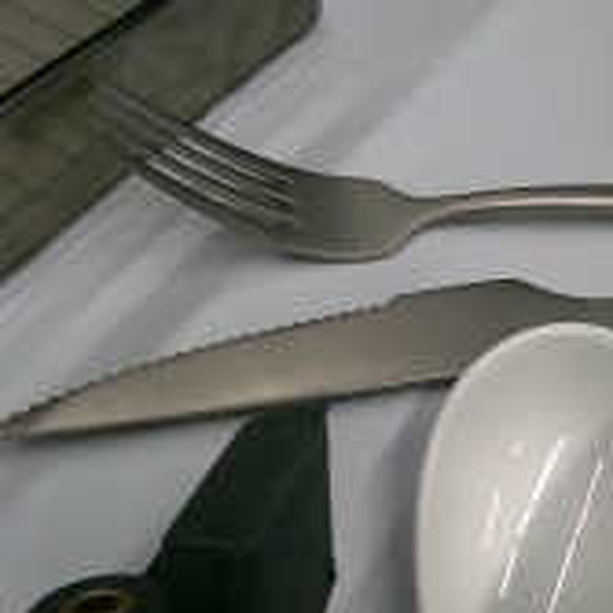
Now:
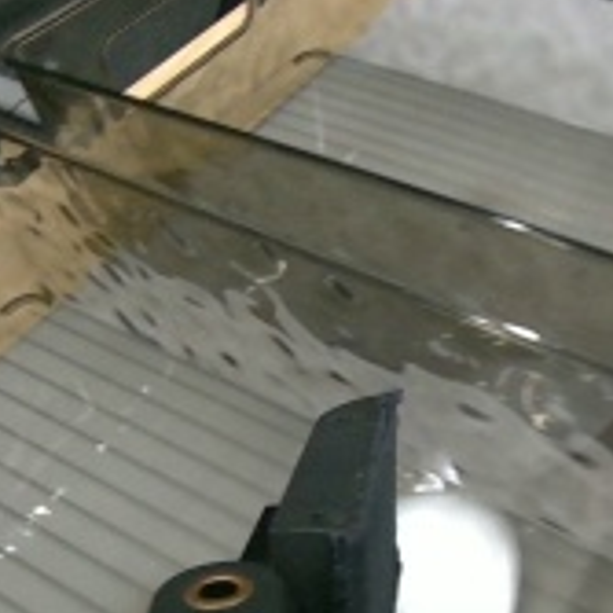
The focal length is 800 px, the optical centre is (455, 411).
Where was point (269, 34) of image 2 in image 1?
out of view
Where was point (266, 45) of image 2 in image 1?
out of view
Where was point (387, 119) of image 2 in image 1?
out of view
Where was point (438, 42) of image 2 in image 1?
out of view
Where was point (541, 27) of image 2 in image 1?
out of view
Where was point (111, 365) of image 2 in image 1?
out of view
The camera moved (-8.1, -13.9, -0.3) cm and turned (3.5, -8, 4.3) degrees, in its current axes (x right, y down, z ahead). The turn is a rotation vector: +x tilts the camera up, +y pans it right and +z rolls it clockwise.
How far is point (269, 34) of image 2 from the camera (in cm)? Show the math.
In image 1: out of view, so can't triangulate
Depth ≈ 34.6 cm
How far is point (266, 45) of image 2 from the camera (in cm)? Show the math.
In image 1: out of view, so can't triangulate
Depth ≈ 34.6 cm
